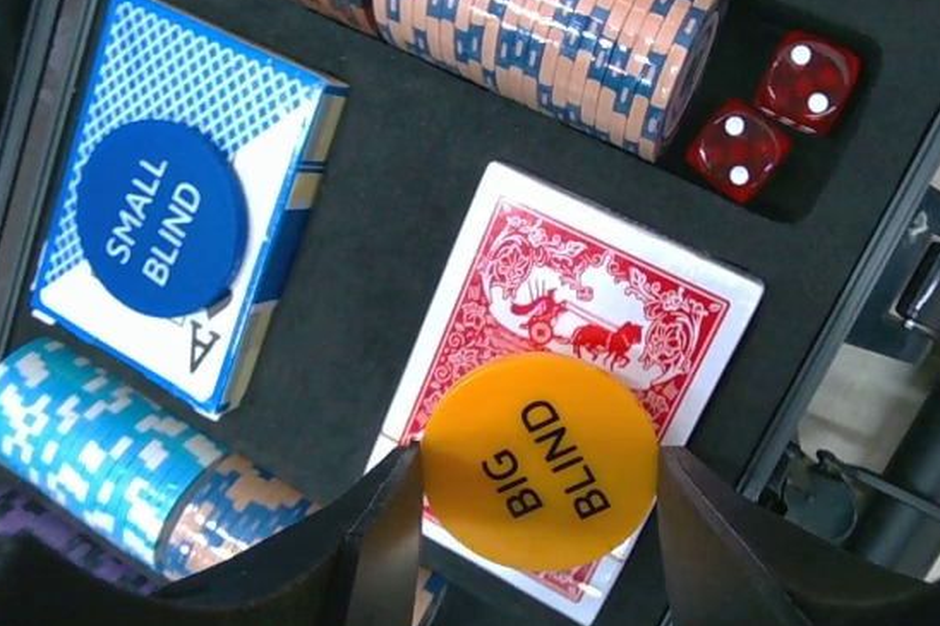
As the crow flies, the red die at (x=812, y=74) to the yellow disc at (x=539, y=443) is 95 mm.
